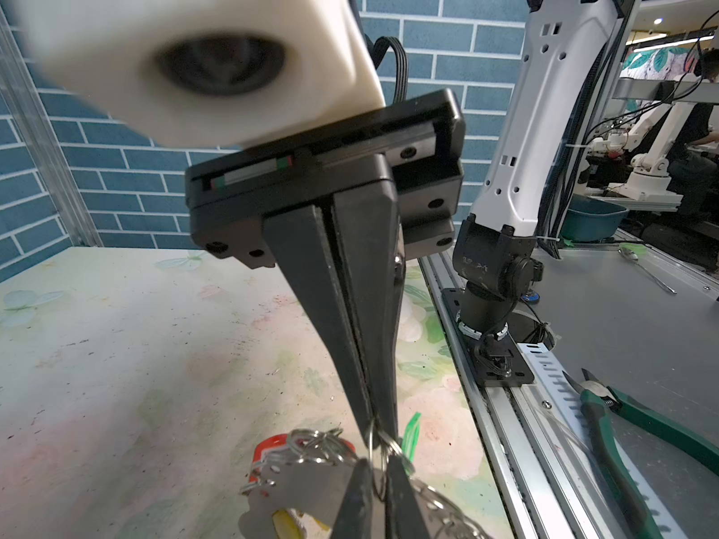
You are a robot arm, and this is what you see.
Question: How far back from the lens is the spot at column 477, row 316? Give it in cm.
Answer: around 38.1 cm

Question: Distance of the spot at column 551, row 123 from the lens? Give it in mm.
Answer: around 283 mm

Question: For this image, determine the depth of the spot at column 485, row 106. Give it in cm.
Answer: around 58.9 cm

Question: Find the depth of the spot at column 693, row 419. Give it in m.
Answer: around 0.301 m

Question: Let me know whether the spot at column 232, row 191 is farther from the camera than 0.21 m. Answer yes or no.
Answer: no

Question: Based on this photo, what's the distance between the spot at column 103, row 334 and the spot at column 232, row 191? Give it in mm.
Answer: around 458 mm

